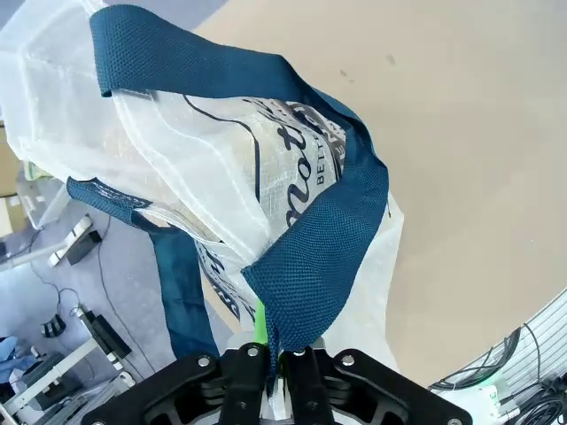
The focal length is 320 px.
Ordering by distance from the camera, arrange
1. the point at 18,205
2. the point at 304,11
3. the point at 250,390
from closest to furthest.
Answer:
the point at 250,390
the point at 304,11
the point at 18,205

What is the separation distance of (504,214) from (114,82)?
407mm

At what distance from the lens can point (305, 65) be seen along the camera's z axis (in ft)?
1.090

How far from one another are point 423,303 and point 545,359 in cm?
43.9

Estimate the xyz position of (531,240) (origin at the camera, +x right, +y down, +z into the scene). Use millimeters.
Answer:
(312, 14, 333)

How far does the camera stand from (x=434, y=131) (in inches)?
12.88

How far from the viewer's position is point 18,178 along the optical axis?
120.8 centimetres

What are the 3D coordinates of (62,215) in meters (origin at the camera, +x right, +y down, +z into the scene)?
(-1.177, -0.071, 1.364)

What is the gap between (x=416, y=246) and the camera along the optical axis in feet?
1.194

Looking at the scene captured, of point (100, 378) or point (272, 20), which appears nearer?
point (272, 20)

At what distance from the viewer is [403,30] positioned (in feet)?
0.990

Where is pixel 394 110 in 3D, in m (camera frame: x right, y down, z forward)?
(0.117, -0.134, 0.329)

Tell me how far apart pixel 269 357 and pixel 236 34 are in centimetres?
36.5

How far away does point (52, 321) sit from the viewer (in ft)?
5.167

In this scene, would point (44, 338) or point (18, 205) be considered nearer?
point (18, 205)

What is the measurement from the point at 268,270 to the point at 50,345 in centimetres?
241.6

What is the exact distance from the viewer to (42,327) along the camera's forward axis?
1624 millimetres

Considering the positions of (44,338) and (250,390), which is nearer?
(250,390)

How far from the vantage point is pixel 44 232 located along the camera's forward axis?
1.420 m

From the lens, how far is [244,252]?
0.118 meters

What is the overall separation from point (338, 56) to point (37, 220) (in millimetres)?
1675

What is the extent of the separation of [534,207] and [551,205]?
30mm

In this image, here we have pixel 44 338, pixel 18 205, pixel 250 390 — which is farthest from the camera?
pixel 44 338
